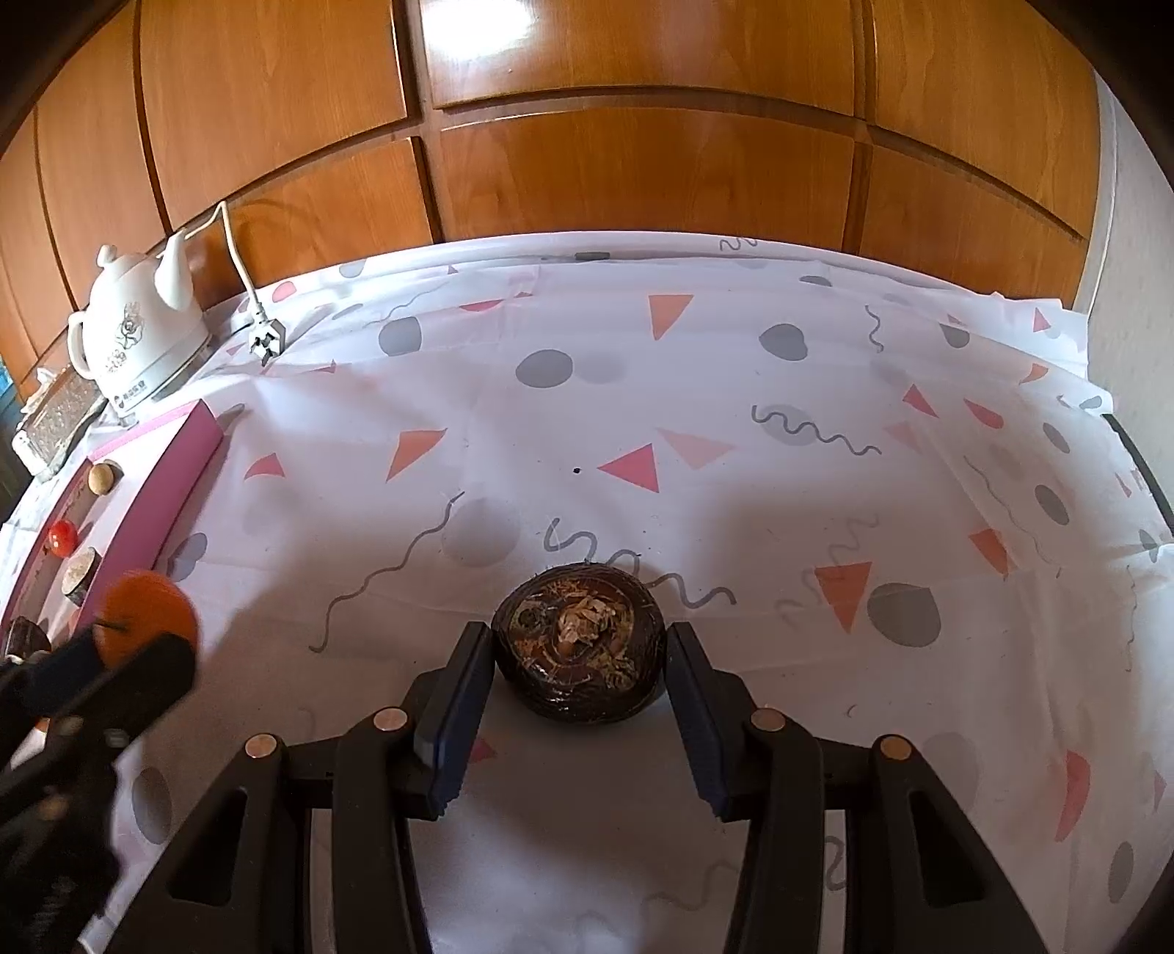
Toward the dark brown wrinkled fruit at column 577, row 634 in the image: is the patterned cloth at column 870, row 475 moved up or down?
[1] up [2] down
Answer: 2
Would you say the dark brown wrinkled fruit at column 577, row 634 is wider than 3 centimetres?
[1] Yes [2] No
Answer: 1
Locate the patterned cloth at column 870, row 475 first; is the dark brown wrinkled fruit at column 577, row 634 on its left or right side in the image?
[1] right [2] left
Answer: 2
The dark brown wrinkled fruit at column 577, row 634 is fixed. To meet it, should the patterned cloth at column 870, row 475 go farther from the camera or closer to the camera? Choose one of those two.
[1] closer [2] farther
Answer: 1
